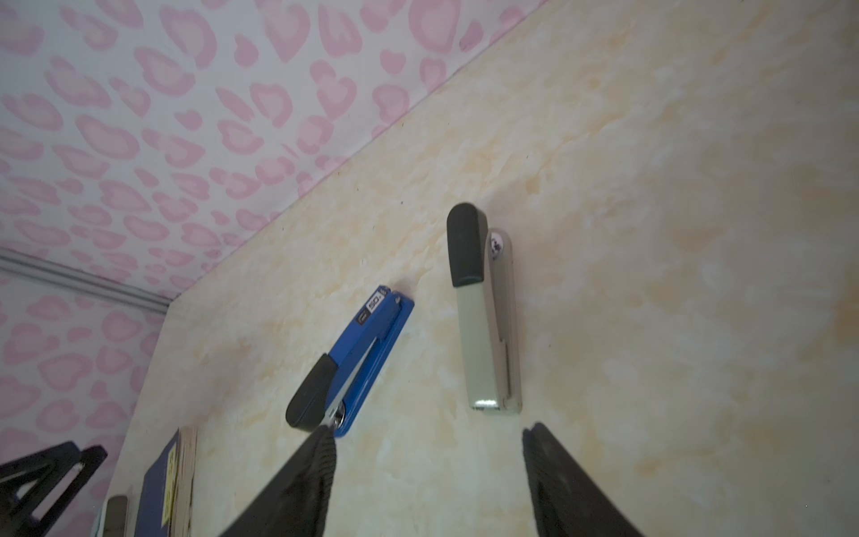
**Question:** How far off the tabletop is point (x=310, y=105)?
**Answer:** 3.3 in.

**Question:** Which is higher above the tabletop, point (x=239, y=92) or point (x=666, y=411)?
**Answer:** Point (x=239, y=92).

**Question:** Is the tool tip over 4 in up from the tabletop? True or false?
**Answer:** True.

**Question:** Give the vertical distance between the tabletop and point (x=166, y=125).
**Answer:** 7.8 in.

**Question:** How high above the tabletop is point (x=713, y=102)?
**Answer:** 0.0 in.

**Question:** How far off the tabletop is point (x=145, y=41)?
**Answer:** 10.2 in.

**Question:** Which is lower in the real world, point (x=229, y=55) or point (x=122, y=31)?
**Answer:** Point (x=229, y=55).

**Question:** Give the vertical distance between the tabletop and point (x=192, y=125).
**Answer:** 6.8 in.

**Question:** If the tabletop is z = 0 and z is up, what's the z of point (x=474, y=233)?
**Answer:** 2.5 in.

